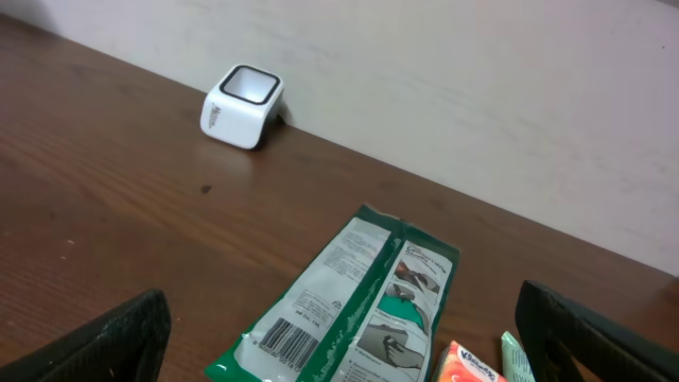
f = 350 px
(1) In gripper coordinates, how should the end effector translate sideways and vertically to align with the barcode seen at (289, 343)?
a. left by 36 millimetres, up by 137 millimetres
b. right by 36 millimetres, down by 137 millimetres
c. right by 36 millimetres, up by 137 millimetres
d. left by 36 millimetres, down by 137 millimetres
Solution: d
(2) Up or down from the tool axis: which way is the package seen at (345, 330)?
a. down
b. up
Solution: a
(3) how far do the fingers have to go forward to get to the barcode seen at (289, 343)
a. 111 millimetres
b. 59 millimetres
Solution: a
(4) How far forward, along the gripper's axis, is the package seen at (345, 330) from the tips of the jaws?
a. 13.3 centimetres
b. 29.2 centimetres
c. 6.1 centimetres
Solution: a
